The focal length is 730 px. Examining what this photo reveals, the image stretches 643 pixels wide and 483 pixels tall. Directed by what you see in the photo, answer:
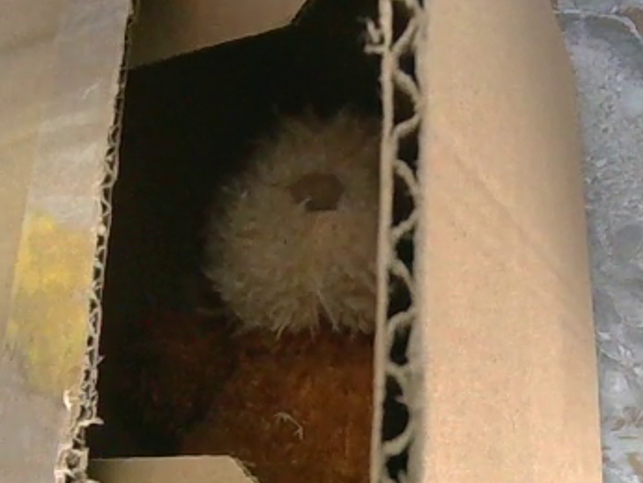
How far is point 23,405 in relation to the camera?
0.149 metres

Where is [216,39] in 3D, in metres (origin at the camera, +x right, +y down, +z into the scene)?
(-0.025, -0.049, 0.185)

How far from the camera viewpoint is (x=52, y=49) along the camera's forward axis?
17.6cm

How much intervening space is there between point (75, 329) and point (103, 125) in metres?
0.043

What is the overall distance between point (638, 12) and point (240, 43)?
0.176 m

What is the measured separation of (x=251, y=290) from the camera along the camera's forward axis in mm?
225

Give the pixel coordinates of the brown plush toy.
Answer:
(288, 402)

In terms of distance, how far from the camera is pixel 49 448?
0.143 meters

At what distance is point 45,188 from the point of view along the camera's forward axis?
16.2 centimetres

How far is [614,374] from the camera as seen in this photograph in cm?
24.4

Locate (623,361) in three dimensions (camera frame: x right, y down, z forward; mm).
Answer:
(106, 42, 244)

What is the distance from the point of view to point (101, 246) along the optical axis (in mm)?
151

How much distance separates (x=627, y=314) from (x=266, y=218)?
131mm

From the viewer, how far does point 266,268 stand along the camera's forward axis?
0.738 ft
